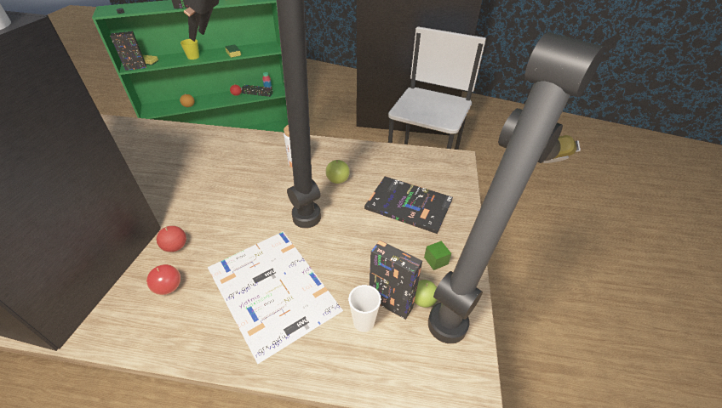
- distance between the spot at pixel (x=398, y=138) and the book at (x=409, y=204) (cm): 189.3
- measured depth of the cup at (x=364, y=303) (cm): 82.2
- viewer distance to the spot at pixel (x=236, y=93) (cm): 224.2
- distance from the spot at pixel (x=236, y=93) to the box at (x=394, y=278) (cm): 187.7
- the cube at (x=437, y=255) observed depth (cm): 91.5
